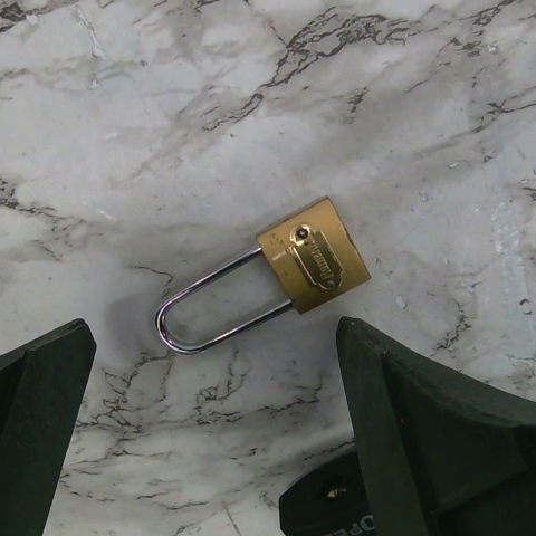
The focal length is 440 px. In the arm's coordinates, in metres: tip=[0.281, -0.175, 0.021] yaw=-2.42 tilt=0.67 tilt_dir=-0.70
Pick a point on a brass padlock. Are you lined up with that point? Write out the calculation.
Brass padlock: pixel (314, 257)
Spot straight below the gripper: (217, 320)
Error right in the image ≈ 0.032 m
Error up in the image ≈ 0.025 m
Image right, in the arm's axes = (cos(yaw), sin(yaw)) = (cos(-2.42), sin(-2.42)) = (-0.751, -0.661)
Image up, in the arm's axes = (-sin(yaw), cos(yaw)) = (0.661, -0.751)
Move = error right · image right + error up · image up = 0.032 · (-0.751, -0.661) + 0.025 · (0.661, -0.751) = (-0.008, -0.040) m
New position = tip + move = (0.281, -0.175) + (-0.008, -0.040) = (0.273, -0.215) m
Distance to move = √((-0.008)² + (-0.040)²) = 0.041 m
Lined up (within 0.02 m)? 0.041 ≥ 0.02, so no
